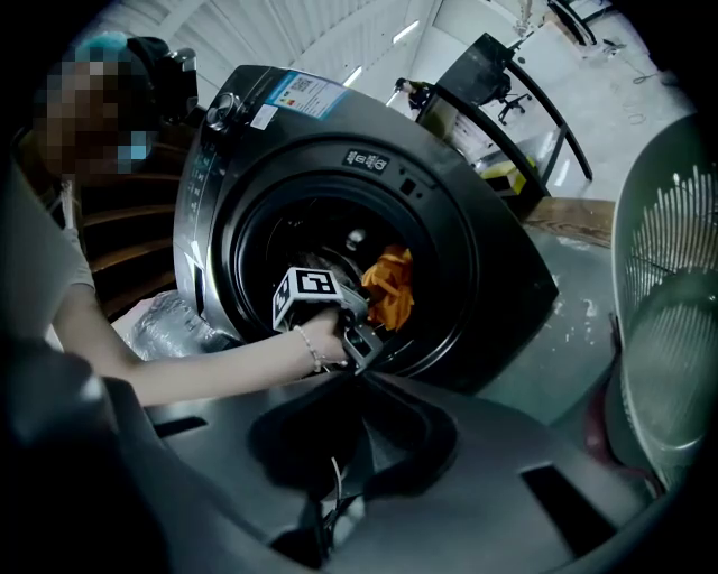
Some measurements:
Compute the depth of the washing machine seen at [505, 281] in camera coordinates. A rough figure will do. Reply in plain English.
Roughly 246 millimetres.
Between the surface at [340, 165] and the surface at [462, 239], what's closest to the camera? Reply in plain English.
The surface at [340, 165] sits closer.
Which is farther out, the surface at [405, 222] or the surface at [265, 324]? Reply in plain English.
The more distant is the surface at [265, 324].
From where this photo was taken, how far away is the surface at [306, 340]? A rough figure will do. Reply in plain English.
Somewhere near 187 millimetres.
